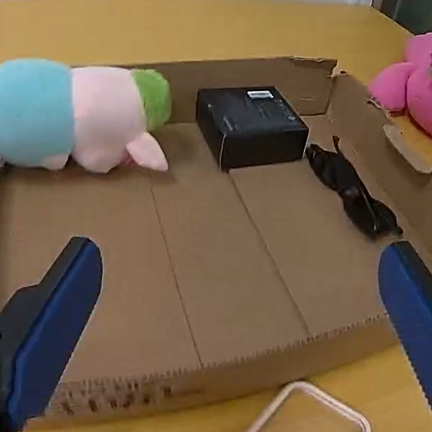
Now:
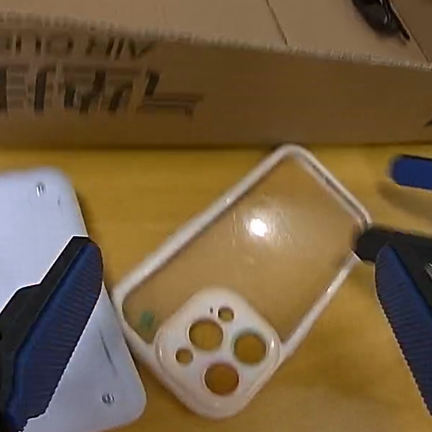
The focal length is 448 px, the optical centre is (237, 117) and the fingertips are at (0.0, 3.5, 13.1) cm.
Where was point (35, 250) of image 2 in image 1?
out of view
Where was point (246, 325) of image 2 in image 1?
out of view
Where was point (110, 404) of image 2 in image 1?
out of view
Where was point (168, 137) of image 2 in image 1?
[194, 402]
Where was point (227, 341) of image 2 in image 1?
out of view
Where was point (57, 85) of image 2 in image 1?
[103, 402]
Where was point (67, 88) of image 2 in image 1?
[110, 401]
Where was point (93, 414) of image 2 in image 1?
out of view
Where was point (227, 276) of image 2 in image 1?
out of view
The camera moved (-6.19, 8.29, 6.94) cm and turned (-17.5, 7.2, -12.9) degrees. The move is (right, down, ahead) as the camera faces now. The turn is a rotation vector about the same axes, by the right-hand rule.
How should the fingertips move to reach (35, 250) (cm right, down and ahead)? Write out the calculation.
In image 1: out of view, so can't triangulate
Depth by eye ≈ 15.3 cm
Right of the camera ≈ -7.7 cm
Down from the camera ≈ 5.0 cm
Offset = (right, down, depth) - fingertips = (-7.7, 5.0, 15.3) - (0.0, 3.5, 13.1) = (-7.7, 1.5, 2.2) cm
Would the fingertips close on that exact spot? no
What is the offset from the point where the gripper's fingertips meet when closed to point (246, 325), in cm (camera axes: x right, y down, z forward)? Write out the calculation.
In image 1: out of view, so can't triangulate
Depth by eye ≈ 18.0 cm
Right of the camera ≈ 0.4 cm
Down from the camera ≈ 9.0 cm
Offset = (right, down, depth) - fingertips = (0.4, 9.0, 18.0) - (0.0, 3.5, 13.1) = (0.4, 5.5, 4.9) cm
Would the fingertips close on that exact spot? no
